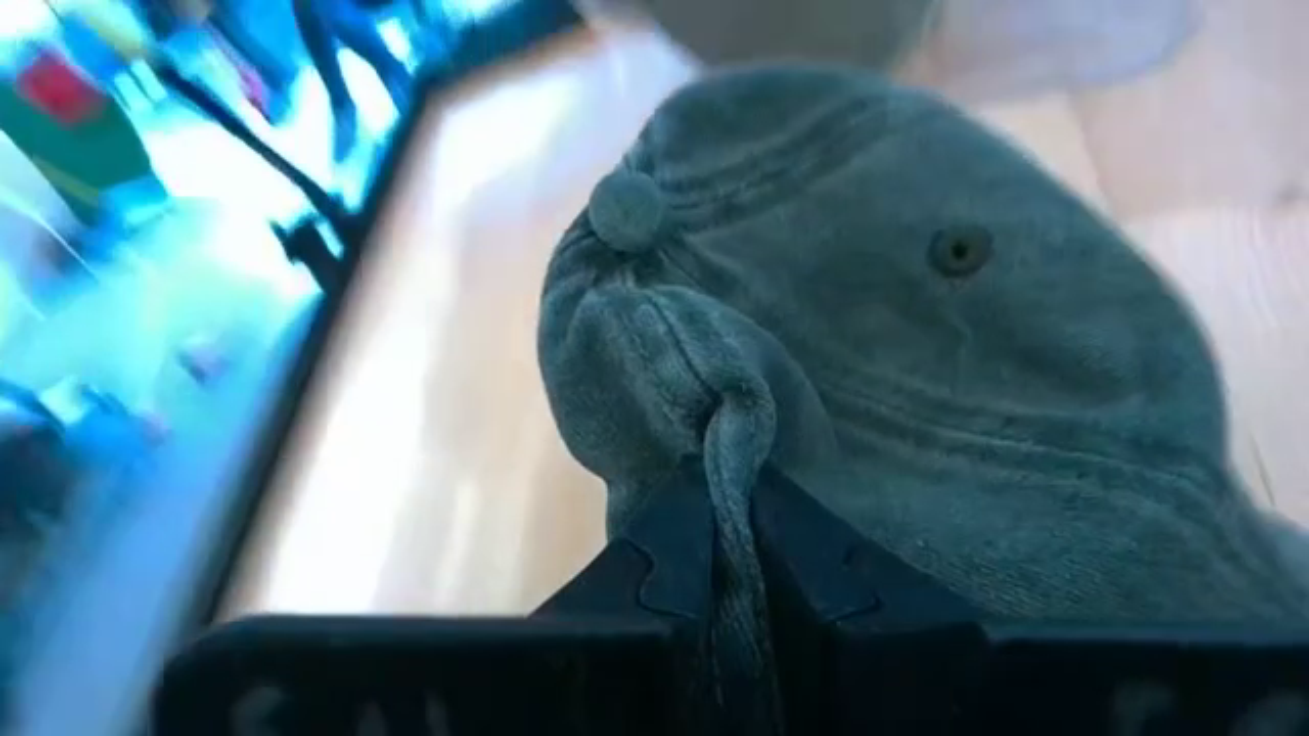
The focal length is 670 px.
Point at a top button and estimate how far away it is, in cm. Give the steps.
Location: (624, 205)
Opposite edges: (592, 194), (660, 226)
Size in the image = √((660 - 592)² + (226 - 194)²) = 75 px
True size ≈ 1.4 cm
Depth = focal length · true size / size in the image = 670 · 1.4 / 75 = 12.5 cm
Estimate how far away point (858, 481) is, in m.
0.122
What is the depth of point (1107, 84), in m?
0.260
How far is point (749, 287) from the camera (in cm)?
13.1
